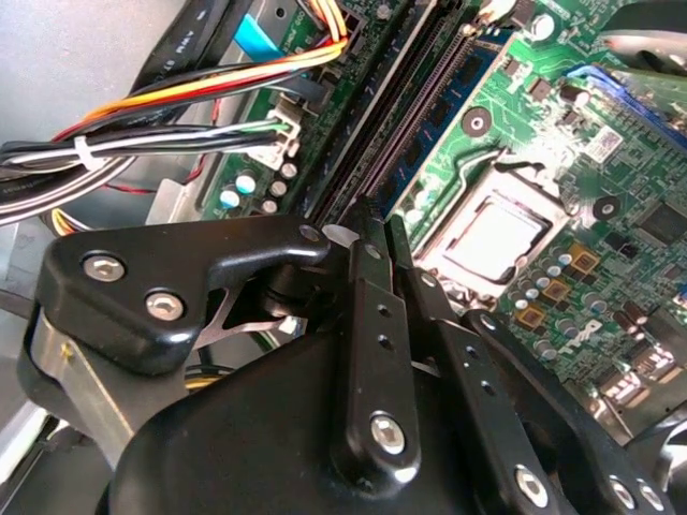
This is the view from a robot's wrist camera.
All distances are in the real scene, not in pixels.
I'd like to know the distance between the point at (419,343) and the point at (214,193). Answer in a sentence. They're about 11.7 centimeters apart.
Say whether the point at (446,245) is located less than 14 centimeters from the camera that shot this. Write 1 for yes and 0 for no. 0
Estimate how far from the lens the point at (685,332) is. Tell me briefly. About 21.2 centimeters from the camera.
